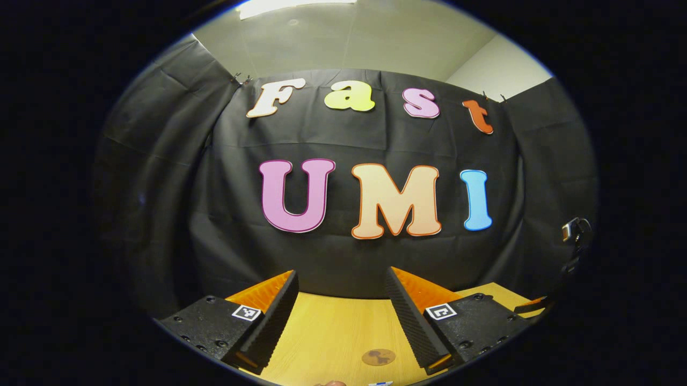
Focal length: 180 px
Query: How far from the camera would you say pixel column 364, row 148 is? [mm] Format: JSON
Result: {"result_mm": 626}
Query: What distance is pixel column 360, row 158 from the camera at? [mm] Format: JSON
Result: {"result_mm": 615}
Query: How far are pixel column 364, row 148 and pixel column 390, row 153 from each other? [mm] Format: JSON
Result: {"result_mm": 101}
Query: What depth would a depth sensor at the camera report for pixel column 390, row 153? [mm] Format: JSON
Result: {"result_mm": 622}
